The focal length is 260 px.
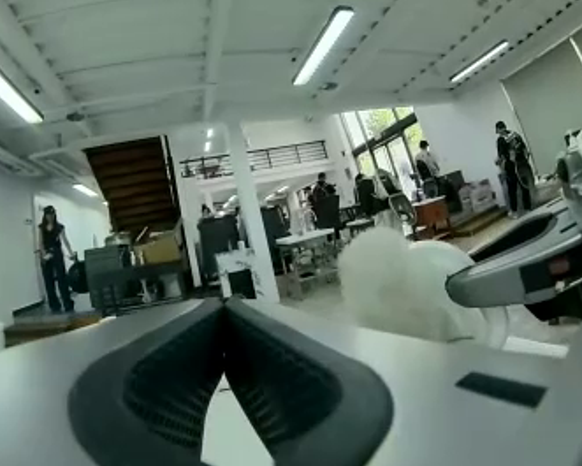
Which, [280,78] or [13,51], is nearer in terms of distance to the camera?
[13,51]

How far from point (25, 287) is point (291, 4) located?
527.5cm

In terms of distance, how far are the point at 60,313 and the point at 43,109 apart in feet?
9.370

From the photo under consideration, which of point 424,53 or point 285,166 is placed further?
point 285,166

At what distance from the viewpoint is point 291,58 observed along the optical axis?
2.845 m

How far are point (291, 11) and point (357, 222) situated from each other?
3096mm

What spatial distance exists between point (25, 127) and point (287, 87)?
12.626ft

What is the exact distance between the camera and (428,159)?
17.412 ft

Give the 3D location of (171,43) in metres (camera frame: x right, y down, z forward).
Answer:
(-1.069, -1.785, 1.912)

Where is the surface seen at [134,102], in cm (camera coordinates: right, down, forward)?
(-196.1, -162.1, 270.7)

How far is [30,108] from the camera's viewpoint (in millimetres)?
1543

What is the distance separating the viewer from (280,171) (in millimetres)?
5464

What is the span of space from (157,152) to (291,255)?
2.776 meters

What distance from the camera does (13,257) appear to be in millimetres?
2688

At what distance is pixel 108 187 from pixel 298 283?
11.461ft

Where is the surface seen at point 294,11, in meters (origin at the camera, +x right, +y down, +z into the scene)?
(0.151, -2.063, 2.013)

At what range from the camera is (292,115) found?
4.017m

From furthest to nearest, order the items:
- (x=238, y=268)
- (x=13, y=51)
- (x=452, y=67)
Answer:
(x=452, y=67)
(x=238, y=268)
(x=13, y=51)

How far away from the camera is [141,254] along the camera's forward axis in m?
3.065

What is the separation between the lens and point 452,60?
12.940 ft

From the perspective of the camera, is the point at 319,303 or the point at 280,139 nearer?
the point at 319,303

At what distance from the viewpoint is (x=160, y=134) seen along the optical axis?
10.841ft

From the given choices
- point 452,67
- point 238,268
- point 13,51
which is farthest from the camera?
point 452,67
